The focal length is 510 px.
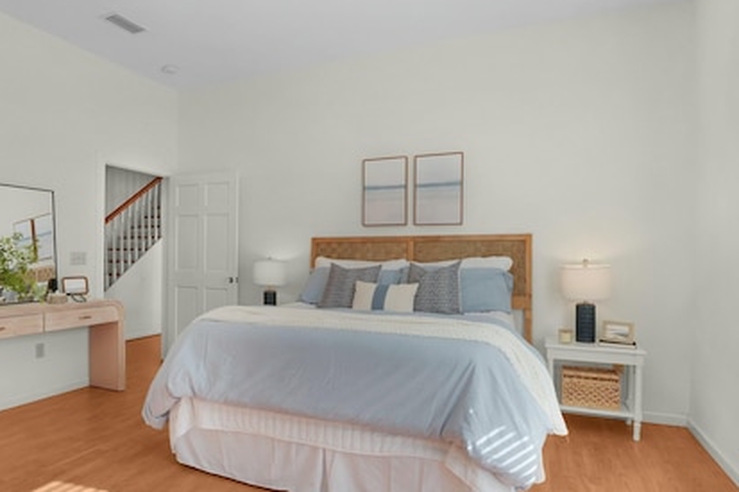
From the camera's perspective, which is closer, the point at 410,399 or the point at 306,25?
the point at 410,399

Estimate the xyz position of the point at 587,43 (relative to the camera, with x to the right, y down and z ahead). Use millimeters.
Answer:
(1620, -1525, 4144)

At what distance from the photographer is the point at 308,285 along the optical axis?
13.7ft

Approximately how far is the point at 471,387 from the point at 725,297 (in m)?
1.87

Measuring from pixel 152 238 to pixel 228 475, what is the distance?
5329 mm

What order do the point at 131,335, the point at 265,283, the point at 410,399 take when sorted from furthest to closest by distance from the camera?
the point at 131,335
the point at 265,283
the point at 410,399

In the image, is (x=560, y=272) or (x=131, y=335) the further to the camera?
(x=131, y=335)

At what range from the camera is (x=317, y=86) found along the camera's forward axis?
16.1ft

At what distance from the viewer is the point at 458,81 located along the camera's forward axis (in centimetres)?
446

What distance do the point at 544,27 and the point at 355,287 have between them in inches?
99.0

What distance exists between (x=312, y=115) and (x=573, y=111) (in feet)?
7.36

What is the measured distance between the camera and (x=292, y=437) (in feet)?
8.08

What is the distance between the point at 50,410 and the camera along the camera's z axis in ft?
11.8

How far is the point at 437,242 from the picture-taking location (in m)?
4.43

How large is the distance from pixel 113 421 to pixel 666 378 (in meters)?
3.94

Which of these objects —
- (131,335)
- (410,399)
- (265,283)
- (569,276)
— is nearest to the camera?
(410,399)

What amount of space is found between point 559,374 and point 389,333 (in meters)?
2.13

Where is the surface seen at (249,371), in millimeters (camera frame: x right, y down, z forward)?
(-615, 636, 2530)

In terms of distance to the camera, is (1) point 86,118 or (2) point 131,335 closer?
(1) point 86,118

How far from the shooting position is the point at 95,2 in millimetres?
3503

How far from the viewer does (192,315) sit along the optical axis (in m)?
5.23

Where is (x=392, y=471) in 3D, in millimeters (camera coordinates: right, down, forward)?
(95, 1021, 2322)

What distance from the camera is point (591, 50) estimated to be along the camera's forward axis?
4135mm
